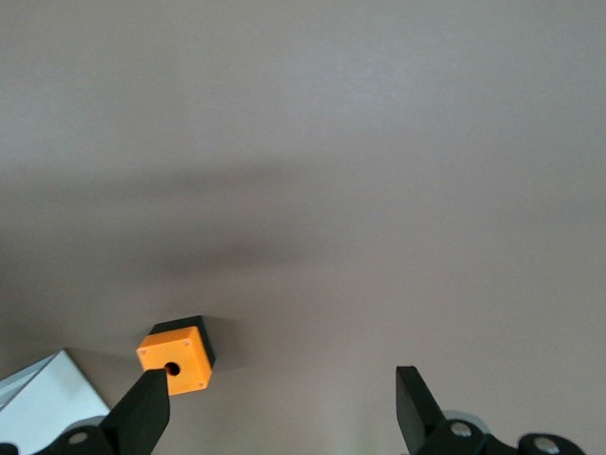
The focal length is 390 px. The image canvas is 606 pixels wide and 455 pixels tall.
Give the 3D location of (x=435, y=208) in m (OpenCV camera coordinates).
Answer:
(0.175, -0.025, 0.511)

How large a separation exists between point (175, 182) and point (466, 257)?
0.402 meters

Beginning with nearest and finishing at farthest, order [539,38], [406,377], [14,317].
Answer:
[406,377]
[539,38]
[14,317]

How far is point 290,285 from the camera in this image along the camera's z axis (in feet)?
1.770

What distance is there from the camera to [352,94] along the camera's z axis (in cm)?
47.2

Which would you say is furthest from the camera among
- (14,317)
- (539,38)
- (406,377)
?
(14,317)

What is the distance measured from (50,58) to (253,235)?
0.320 m

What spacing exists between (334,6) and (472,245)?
13.74 inches

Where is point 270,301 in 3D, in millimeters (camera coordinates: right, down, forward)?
(-45, 104, 546)

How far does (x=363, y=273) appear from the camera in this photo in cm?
53.5

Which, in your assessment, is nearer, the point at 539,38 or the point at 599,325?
the point at 539,38

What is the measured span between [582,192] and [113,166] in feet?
2.009

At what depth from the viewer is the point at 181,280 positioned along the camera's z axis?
1.762 feet

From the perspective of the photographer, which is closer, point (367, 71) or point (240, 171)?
point (367, 71)

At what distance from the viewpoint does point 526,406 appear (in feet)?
1.958

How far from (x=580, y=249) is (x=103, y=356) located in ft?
2.288

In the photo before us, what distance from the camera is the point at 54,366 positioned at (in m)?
0.532

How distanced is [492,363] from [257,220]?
410 millimetres

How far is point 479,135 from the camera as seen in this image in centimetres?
48.5

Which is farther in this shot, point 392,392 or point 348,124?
point 392,392

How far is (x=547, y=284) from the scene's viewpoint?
54.0 cm

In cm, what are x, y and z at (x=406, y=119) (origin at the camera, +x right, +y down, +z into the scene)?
(12.8, -13.4, 48.0)

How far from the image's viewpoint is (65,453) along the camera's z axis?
0.101 m
